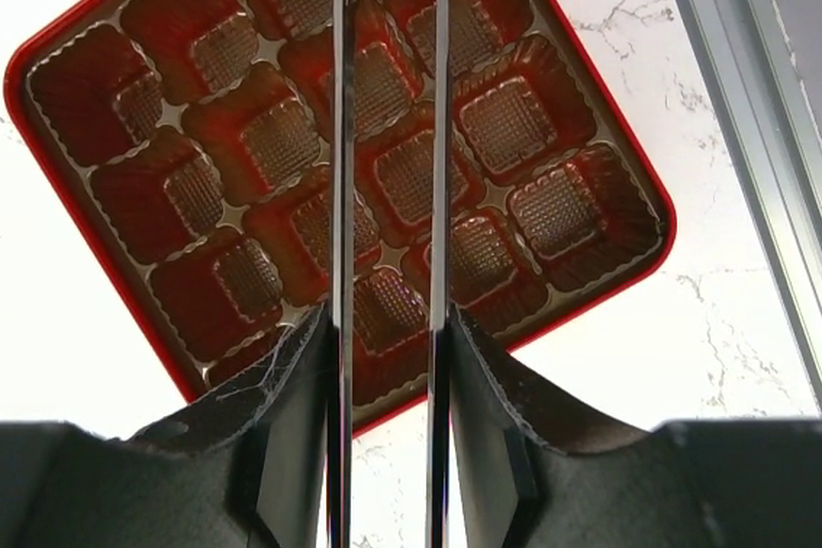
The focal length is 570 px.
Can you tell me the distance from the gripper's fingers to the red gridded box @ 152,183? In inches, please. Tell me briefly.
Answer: Looks like 5.7 in.
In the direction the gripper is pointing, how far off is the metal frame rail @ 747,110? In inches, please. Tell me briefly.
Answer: 4.8 in forward.
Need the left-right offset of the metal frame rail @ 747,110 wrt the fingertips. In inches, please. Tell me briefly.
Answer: 6.2 in to the right, more or less.
